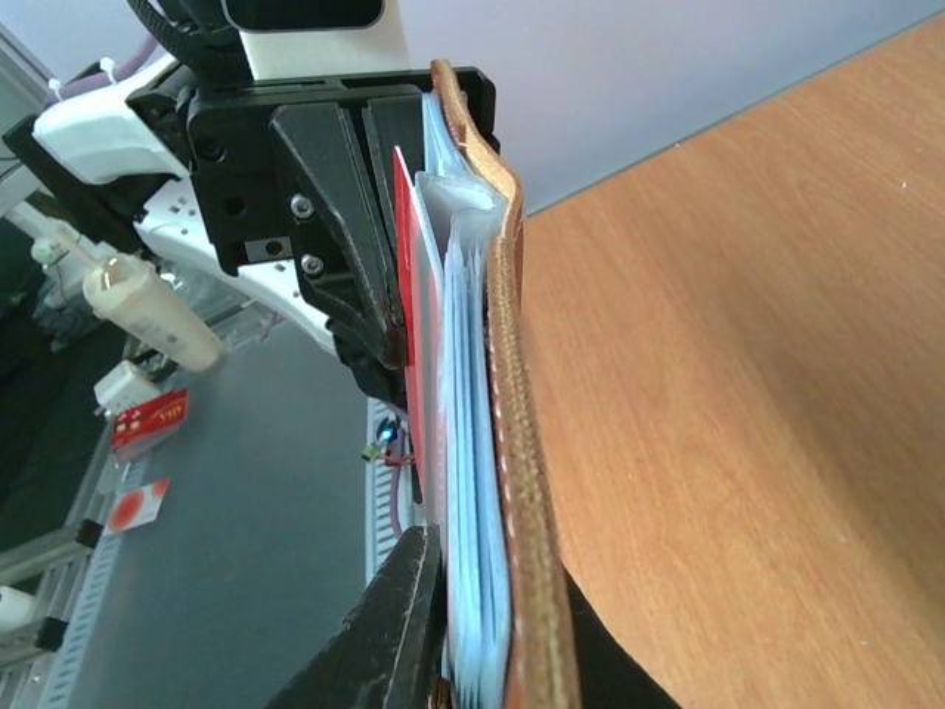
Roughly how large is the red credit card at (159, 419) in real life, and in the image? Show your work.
Real size ≈ 11.1 cm
Opposite edges: (111, 443), (187, 406)
Size in pixels = √((187 − 111)² + (443 − 406)²) = 85 px
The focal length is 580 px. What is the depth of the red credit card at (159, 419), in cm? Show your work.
Distance from the camera = focal length × real size ÷ size in pixels = 580 × 11.1 ÷ 85 = 75.7 cm
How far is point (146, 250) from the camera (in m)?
0.492
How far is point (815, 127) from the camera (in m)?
0.564
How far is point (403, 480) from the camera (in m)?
0.517
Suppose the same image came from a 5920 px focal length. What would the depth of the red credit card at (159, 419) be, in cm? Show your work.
Distance from the camera = focal length × real size ÷ size in pixels = 5920 × 11.1 ÷ 85 = 773.1 cm
